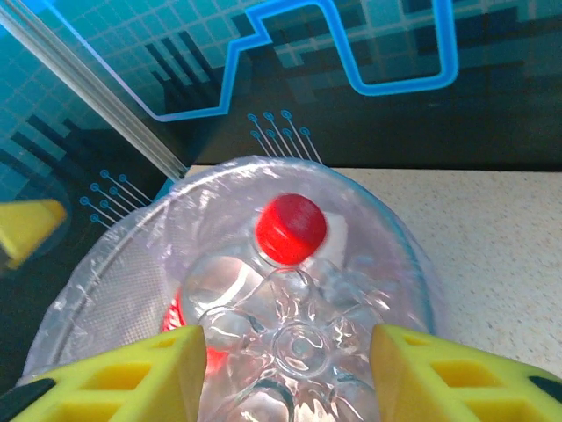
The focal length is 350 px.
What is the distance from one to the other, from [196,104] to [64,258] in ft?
1.384

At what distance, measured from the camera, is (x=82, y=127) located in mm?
714

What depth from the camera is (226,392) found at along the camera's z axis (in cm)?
20.3

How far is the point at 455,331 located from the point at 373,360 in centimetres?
35.3

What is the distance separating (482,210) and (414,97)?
173mm

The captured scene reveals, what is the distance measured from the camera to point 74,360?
0.250 meters

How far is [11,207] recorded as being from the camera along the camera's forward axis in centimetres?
20.7

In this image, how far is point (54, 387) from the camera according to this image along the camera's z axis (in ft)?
0.198

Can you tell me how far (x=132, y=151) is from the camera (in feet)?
2.637

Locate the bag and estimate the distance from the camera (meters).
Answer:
(114, 264), 0.277 meters

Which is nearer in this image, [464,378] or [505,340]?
[464,378]

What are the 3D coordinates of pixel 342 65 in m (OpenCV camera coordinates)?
(0.077, -0.192, 0.443)

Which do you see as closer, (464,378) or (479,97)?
(464,378)

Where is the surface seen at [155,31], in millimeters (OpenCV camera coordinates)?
(-195, -282, 525)

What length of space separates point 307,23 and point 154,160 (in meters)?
0.557

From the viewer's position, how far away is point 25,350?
0.662m

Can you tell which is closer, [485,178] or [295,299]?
[295,299]

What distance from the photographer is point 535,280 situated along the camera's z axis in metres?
0.377
